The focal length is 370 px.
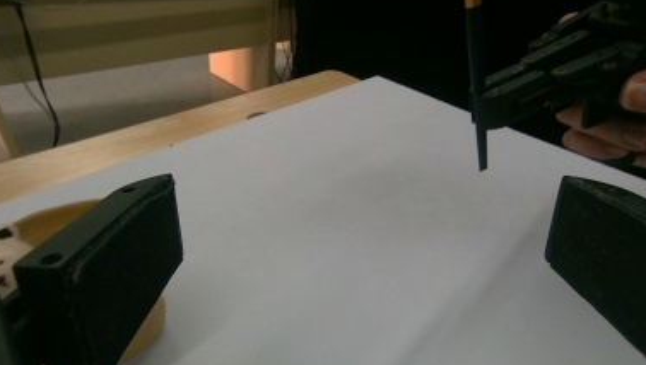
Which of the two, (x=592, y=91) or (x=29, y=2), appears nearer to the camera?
(x=592, y=91)

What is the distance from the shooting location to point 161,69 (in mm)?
2288

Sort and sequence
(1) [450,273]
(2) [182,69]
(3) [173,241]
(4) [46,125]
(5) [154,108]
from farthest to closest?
(2) [182,69]
(5) [154,108]
(4) [46,125]
(1) [450,273]
(3) [173,241]

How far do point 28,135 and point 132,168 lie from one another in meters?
1.65

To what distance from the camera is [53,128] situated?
1.64 m

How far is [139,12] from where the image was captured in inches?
54.85

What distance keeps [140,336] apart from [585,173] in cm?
50.3

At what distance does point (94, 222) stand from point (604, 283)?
102 millimetres

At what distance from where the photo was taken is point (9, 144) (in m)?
1.37

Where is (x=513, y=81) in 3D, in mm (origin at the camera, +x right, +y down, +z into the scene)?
(113, -60, 219)

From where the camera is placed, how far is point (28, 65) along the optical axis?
124.0 cm

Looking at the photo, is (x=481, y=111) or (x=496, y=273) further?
(x=496, y=273)

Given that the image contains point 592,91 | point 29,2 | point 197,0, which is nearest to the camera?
point 592,91

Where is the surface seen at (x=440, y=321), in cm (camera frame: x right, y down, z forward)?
(8.4, 10.0, 26.6)

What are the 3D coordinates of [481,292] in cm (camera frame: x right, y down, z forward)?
(12.5, 8.7, 29.1)

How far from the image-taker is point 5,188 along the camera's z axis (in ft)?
1.17

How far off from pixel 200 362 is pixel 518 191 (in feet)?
1.18

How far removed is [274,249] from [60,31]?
1.40 meters

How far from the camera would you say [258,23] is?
1770mm

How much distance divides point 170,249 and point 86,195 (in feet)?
0.99

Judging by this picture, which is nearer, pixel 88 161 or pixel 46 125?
pixel 88 161

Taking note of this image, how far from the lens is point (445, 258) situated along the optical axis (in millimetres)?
317

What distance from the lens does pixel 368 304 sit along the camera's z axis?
0.27 metres
